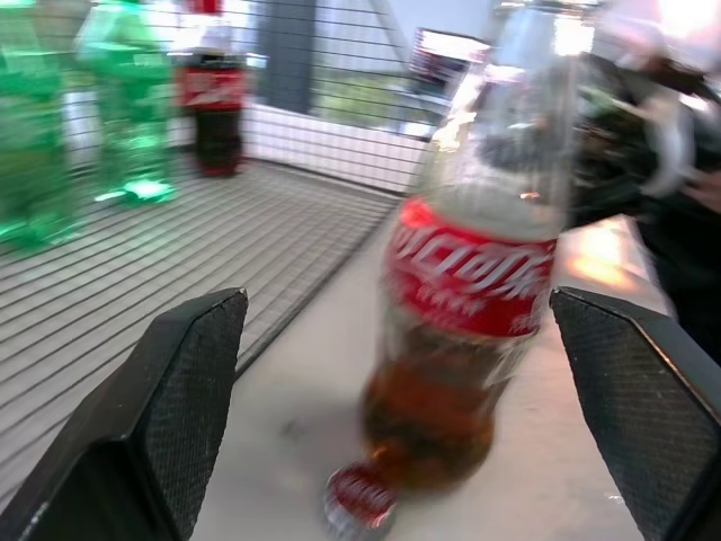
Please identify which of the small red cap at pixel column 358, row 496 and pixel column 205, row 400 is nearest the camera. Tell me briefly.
Looks like pixel column 205, row 400.

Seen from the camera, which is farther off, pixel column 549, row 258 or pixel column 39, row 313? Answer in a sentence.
Pixel column 39, row 313 is further away.

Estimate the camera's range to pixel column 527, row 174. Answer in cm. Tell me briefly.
Estimated at 12.9 cm.

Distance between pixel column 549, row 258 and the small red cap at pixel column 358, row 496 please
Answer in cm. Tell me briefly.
About 10.8 cm.

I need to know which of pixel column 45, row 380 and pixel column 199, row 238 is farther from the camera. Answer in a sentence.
Pixel column 199, row 238, it's more distant.

